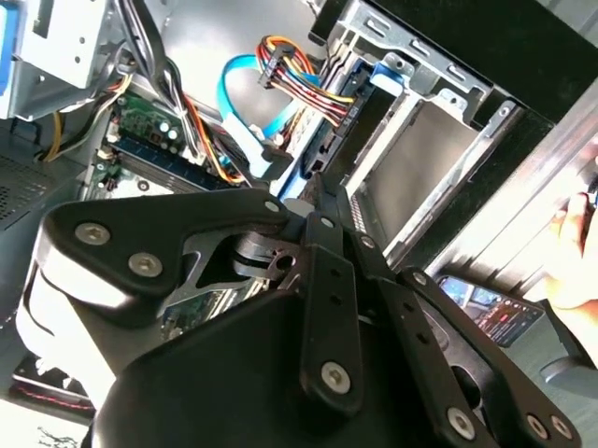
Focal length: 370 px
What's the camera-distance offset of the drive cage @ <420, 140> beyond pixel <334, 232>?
approx. 186 mm

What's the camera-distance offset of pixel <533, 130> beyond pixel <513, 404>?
approx. 103 mm

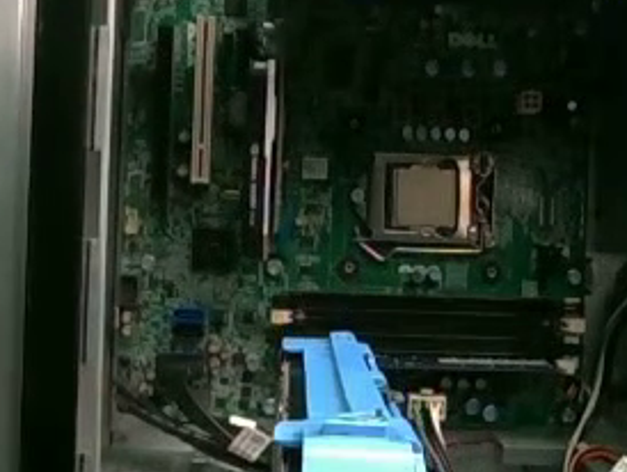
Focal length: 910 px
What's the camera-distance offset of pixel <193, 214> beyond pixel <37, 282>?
approx. 156 mm

